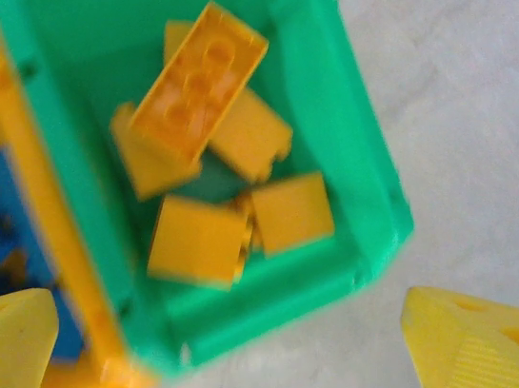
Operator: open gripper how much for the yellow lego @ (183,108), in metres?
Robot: The physical width of the yellow lego @ (183,108) comes out to 0.031m.
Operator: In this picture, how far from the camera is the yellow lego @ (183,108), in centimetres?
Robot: The estimated depth of the yellow lego @ (183,108) from the camera is 15.8cm.
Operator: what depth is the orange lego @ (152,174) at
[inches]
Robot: The depth of the orange lego @ (152,174) is 6.9in.
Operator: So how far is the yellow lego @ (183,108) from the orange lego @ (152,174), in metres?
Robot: As the crow flies, the yellow lego @ (183,108) to the orange lego @ (152,174) is 0.036m.
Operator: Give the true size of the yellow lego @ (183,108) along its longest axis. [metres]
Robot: The real-world length of the yellow lego @ (183,108) comes to approximately 0.065m.
